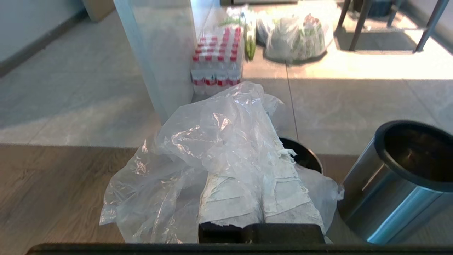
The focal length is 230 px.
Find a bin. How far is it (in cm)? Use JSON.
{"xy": [398, 181], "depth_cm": 50.7}
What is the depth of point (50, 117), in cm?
118.0
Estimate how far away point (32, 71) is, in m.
1.529
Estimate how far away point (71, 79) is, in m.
1.430
